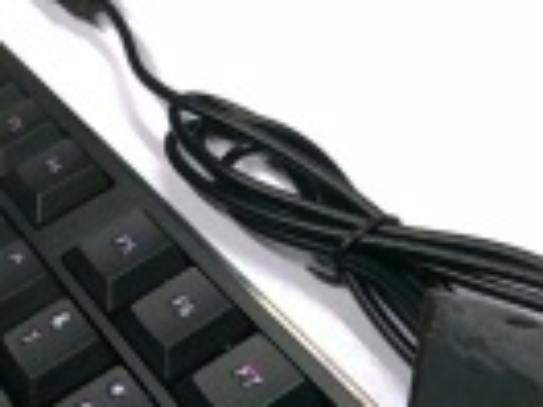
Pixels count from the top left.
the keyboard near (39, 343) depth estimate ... 15.3 cm
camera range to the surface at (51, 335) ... 15.4 cm
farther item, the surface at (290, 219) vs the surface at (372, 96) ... the surface at (372, 96)
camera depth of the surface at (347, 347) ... 17.8 cm
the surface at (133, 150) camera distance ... 22.0 cm
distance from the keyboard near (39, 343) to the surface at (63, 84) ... 10.6 cm
